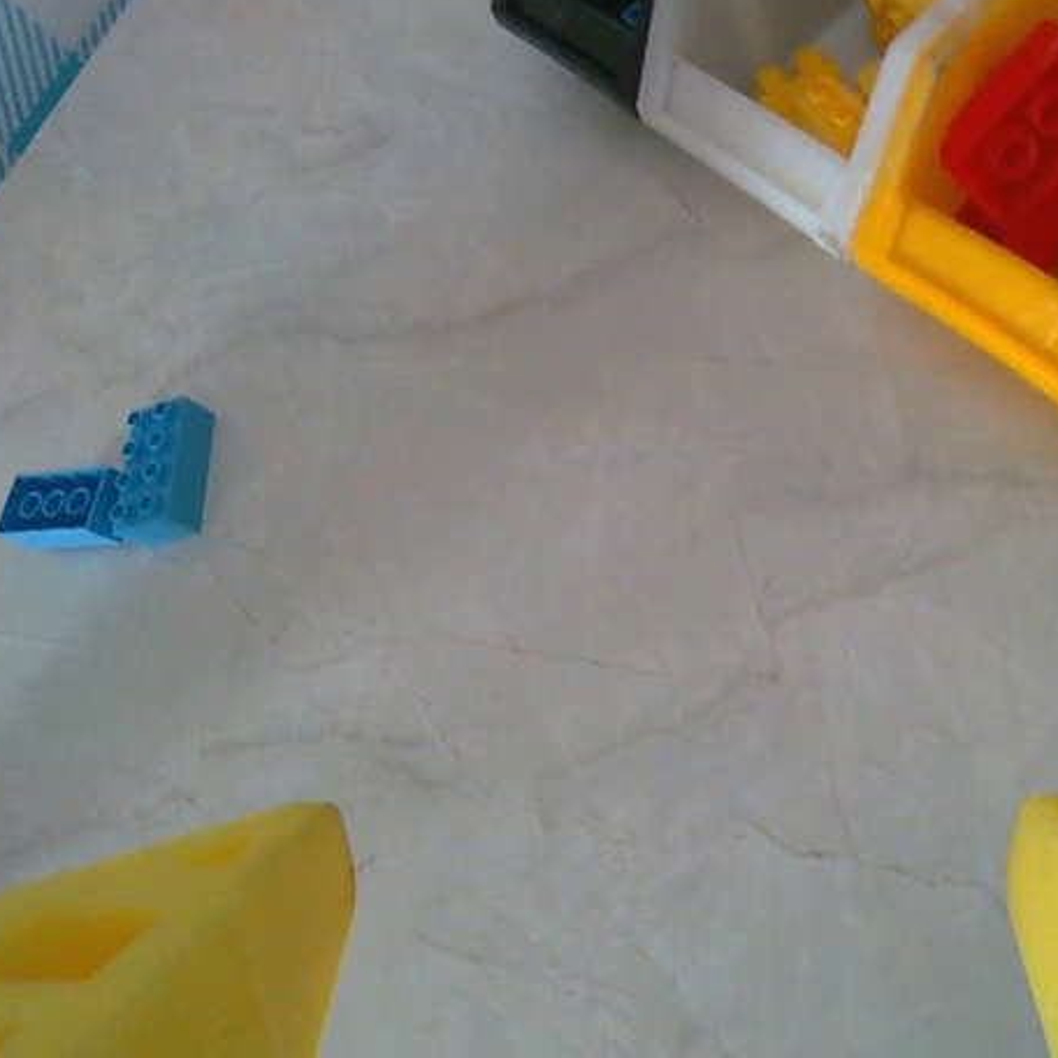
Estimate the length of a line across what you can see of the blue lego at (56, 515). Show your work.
True span ≈ 3.8 cm
Edges: (55, 471), (58, 549)
Apparent span = √((58 - 55)² + (549 - 471)²) = 78 px
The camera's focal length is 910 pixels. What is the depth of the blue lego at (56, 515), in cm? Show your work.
Distance from the camera = focal length × true span / apparent span = 910 × 3.8 / 78 = 44.3 cm
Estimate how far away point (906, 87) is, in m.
0.267
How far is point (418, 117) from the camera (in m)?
0.468
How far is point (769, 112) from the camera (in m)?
0.320
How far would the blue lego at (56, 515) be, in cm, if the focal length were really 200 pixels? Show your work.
Distance from the camera = focal length × true span / apparent span = 200 × 3.8 / 78 = 9.7 cm
